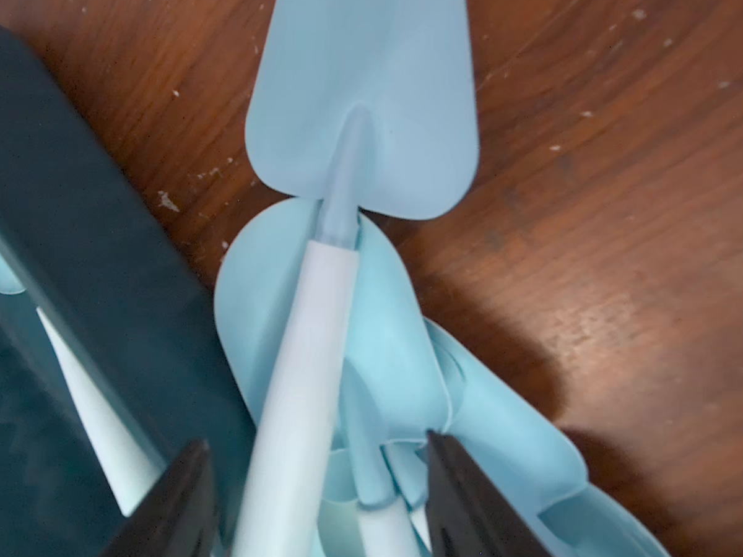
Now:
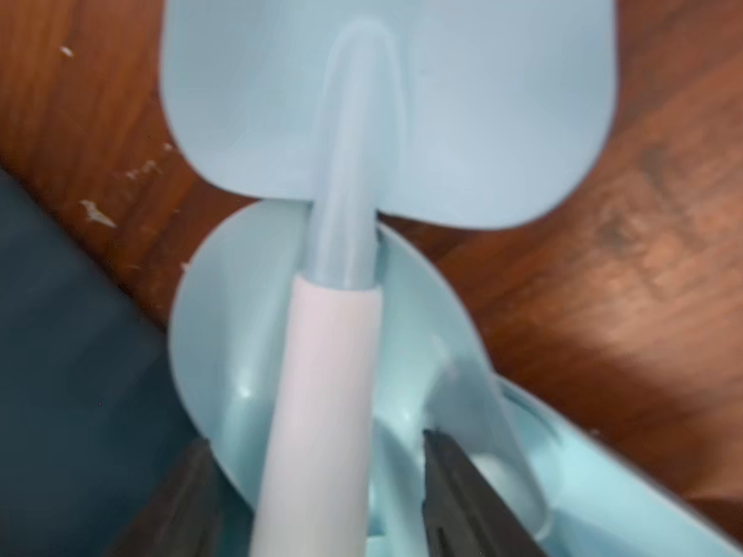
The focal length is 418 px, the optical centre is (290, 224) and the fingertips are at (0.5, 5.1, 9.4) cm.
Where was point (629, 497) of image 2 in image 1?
[507, 417]
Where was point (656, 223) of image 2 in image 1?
[513, 232]
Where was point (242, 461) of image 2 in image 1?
[253, 380]
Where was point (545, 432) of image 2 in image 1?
[455, 369]
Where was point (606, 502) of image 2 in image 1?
[491, 422]
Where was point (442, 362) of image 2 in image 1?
[393, 313]
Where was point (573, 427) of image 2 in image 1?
[475, 363]
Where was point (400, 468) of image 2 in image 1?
[362, 392]
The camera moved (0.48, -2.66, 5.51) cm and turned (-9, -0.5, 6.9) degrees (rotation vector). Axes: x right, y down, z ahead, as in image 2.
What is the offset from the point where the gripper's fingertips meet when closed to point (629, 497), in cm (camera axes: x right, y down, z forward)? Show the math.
In image 1: (507, 417)
Lens distortion: small
Corrected for the turn = (507, 417) rotated by (9, 0.5, -6.9) degrees = (517, 317)
Parallax in y = 317 − 497 = -180 px
Pixels from centre = 317 − 224 = 93 px
Depth = (focal length × move down − pixels from centre × move ahead) ÷ parallax = (418 × (-2.66) − 93 × 5.51) ÷ (-180) = (-1111.88 − 512.43) ÷ (-180) = -1624.31 ÷ (-180) = 9.0 cm
Right of the camera ≈ 7.3 cm
Down from the camera ≈ 5.5 cm
From the fingertips = (right, down, depth) − fingertips = (7.3, 5.5, 9.0) − (0.5, 5.1, 9.4) = (6.8, 0.4, -0.4) cm
Is that point where the fingertips would close? no
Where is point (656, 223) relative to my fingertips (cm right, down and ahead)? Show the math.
In image 1: (513, 232)
Lens distortion: small
Corrected for the turn = (513, 232) rotated by (9, 0.5, -6.9) degrees = (516, 138)
Parallax in x = 516 − 656 = -140 px
Pixels from centre = 516 − 290 = 226 px
Depth = (focal length × move right − pixels from centre × move ahead) ÷ parallax = (418 × 0.48 − 226 × 5.51) ÷ (-140) = (200.64 − 1245.26) ÷ (-140) = -1044.62 ÷ (-140) = 7.5 cm
Right of the camera = (x − centre x) × depth ÷ focal length = (656 − 290) × 7.5 ÷ 418 = 6.6 cm
Down from the camera = (y − centre y) × depth ÷ focal length = (223 − 224) × 7.5 ÷ 418 = 0.0 cm
From the fingertips = (right, down, depth) − fingertips = (6.6, 0.0, 7.5) − (0.5, 5.1, 9.4) = (6.1, -5.1, -1.9) cm
Is that point where the fingertips would close? no
